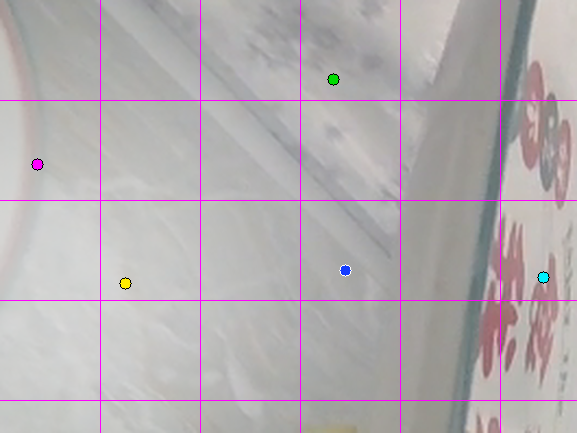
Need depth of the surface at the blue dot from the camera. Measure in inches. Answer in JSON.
{"answer_in": 17.7}
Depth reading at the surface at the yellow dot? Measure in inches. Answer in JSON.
{"answer_in": 13.3}
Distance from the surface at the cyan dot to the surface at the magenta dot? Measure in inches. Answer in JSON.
{"answer_in": 7.3}
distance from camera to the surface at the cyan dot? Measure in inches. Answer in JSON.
{"answer_in": 5.9}
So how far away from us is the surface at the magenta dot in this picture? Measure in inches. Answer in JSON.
{"answer_in": 11.1}
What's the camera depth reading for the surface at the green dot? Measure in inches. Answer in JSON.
{"answer_in": 16.3}
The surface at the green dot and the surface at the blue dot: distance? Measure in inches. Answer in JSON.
{"answer_in": 4.0}
